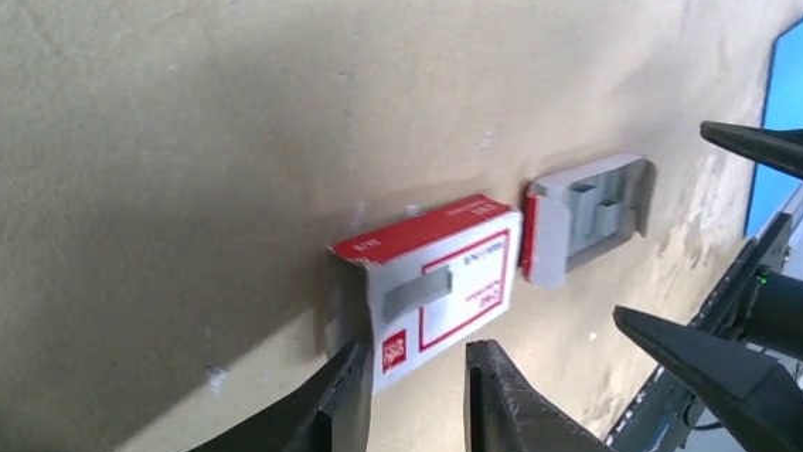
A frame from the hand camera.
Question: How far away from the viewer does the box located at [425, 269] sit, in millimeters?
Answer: 165 millimeters

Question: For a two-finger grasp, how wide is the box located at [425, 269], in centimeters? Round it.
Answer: 4 centimeters

